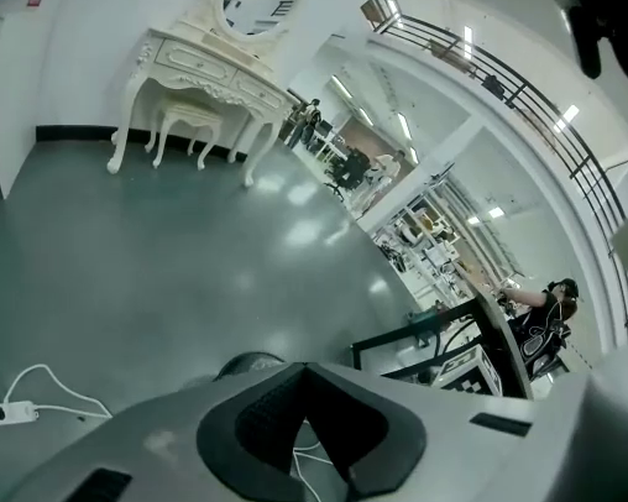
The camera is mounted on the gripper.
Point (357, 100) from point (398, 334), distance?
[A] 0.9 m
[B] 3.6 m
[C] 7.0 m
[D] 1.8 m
C
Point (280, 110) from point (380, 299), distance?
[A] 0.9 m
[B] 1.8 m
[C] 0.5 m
B
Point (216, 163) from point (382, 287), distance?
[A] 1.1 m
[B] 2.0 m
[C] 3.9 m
B
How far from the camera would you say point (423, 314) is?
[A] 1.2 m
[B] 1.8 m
B
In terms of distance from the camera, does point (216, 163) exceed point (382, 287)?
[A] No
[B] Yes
A
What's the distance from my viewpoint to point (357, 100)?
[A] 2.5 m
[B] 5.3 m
B
